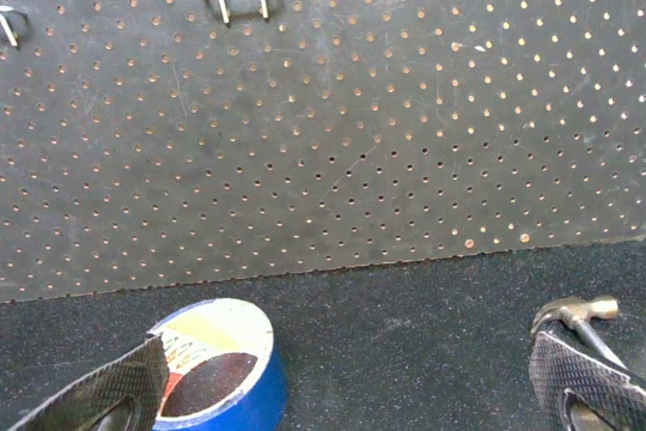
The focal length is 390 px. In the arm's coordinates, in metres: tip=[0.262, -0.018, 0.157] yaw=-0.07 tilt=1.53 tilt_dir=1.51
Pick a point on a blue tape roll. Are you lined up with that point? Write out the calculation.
Blue tape roll: at (249, 412)
Where the gripper would land, going straight down: below the picture
Gap right in the picture ≈ -0.064 m
Gap up in the picture ≈ 0.055 m
Picture right, in the arm's axes = (cos(yaw), sin(yaw)) = (cos(-0.07), sin(-0.07)) = (0.998, -0.070)
Picture up, in the arm's axes = (-sin(yaw), cos(yaw)) = (0.070, 0.998)
Move = gap right × picture right + gap up × picture up = -0.064 × (0.998, -0.070) + 0.055 × (0.070, 0.998) = (-0.060, 0.059) m
Target = tip + move = (0.262, -0.018) + (-0.060, 0.059) = (0.202, 0.041) m
Length of the move = √((-0.060)² + 0.059²) = 0.084 m
Lined up (within 0.02 m)? 0.084 ≥ 0.02, so no
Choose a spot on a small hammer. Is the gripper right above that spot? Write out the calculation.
Small hammer: at (571, 310)
Where the gripper would land, going straight down: below the picture
Gap right in the picture ≈ 0.143 m
Gap up in the picture ≈ 0.136 m
Picture right, in the arm's axes = (cos(yaw), sin(yaw)) = (cos(-0.07), sin(-0.07)) = (0.998, -0.070)
Picture up, in the arm's axes = (-sin(yaw), cos(yaw)) = (0.070, 0.998)
Move = gap right × picture right + gap up × picture up = 0.143 × (0.998, -0.070) + 0.136 × (0.070, 0.998) = (0.152, 0.126) m
Target = tip + move = (0.262, -0.018) + (0.152, 0.126) = (0.414, 0.108) m
Length of the move = √(0.152² + 0.126²) = 0.197 m
Lined up (within 0.02 m)? 0.197 ≥ 0.02, so no
